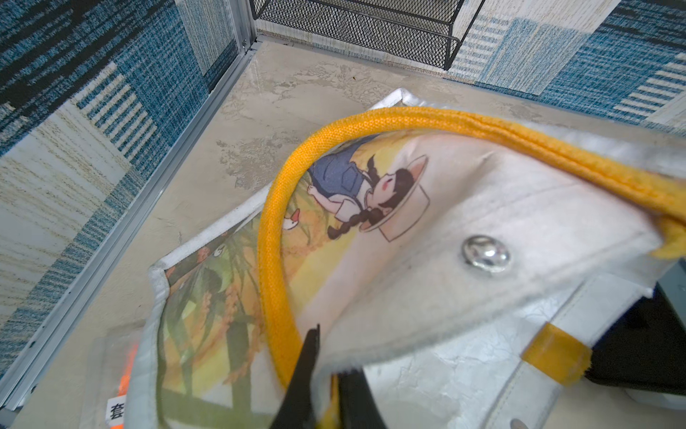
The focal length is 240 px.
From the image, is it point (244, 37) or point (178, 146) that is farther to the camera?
point (244, 37)

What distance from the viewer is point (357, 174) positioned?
0.185 meters

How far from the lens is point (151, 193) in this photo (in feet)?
1.152

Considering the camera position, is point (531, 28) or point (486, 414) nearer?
point (486, 414)

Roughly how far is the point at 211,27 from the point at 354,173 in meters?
0.475

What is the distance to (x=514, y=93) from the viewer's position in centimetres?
50.4

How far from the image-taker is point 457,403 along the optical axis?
0.220m

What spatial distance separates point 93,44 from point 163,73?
107 millimetres

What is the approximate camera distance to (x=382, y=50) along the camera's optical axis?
0.383m

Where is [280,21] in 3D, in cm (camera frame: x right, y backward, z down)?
(-8.6, -39.7, -29.0)

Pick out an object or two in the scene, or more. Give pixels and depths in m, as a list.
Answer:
- yellow handle (275, 230): 0.148 m

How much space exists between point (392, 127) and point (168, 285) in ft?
0.921

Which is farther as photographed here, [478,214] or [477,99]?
[477,99]

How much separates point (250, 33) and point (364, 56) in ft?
0.862

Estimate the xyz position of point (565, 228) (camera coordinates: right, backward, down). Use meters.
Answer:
(0.064, -0.065, 0.005)

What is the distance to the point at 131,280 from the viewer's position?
279mm

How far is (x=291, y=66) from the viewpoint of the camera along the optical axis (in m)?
0.482

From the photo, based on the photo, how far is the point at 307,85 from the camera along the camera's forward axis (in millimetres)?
458
